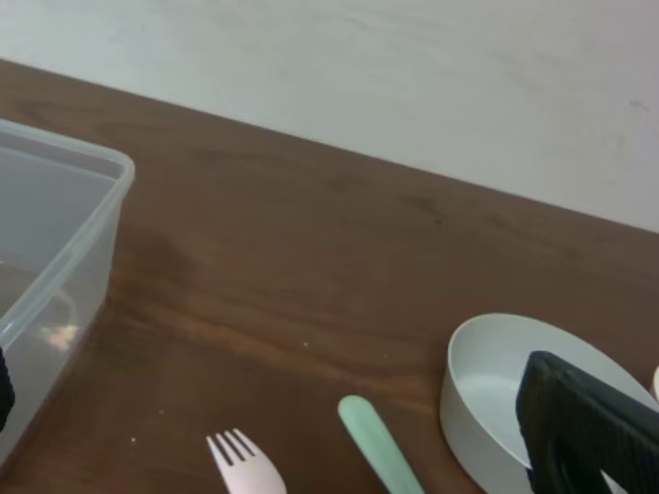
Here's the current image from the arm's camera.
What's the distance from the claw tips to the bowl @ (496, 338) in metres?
0.293m
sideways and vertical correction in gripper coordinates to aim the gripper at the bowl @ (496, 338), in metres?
0.152m right, 0.152m down
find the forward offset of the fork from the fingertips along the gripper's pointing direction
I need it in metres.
0.106m
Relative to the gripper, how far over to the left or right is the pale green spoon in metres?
0.058m right
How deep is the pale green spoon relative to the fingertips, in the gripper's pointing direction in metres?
0.147m
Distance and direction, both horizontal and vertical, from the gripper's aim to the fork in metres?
0.001m right, 0.155m down
